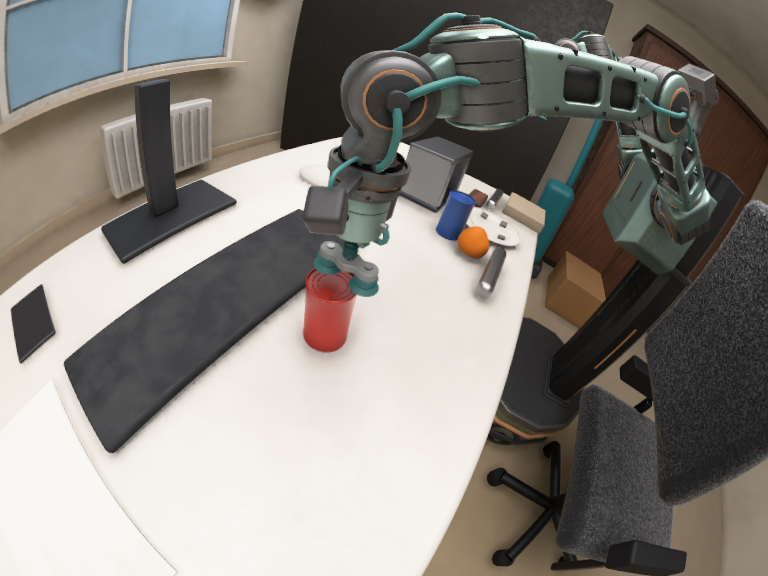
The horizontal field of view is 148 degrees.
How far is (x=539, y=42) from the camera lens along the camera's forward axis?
148 millimetres

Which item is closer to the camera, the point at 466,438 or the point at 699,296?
the point at 466,438

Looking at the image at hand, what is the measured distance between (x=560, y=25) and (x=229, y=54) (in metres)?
2.489

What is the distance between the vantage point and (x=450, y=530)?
0.772 meters

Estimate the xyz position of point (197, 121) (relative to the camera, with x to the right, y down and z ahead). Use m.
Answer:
(-1.418, -1.266, 1.707)

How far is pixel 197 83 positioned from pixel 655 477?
3.554 m

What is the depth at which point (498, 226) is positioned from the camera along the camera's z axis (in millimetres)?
781

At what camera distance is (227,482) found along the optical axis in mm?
231

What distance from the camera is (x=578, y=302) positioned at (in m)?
1.655

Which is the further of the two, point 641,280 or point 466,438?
point 641,280

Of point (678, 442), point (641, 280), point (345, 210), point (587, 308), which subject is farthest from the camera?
point (587, 308)

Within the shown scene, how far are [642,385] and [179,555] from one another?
114.2 cm

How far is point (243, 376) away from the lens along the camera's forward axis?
324 mm

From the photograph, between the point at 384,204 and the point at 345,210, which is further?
the point at 384,204

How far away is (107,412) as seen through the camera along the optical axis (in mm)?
212

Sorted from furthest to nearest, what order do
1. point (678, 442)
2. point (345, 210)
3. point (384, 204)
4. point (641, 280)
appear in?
1. point (641, 280)
2. point (678, 442)
3. point (384, 204)
4. point (345, 210)

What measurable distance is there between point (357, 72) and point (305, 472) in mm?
356

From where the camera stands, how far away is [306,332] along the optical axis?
370 mm

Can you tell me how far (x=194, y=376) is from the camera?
0.293m

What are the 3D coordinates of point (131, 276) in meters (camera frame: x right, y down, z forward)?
(-0.419, -0.019, 0.370)

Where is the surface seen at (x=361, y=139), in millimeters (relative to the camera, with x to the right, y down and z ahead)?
(-16, -105, 192)

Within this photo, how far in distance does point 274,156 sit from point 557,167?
248.0 cm

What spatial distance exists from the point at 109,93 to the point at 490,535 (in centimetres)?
326.9
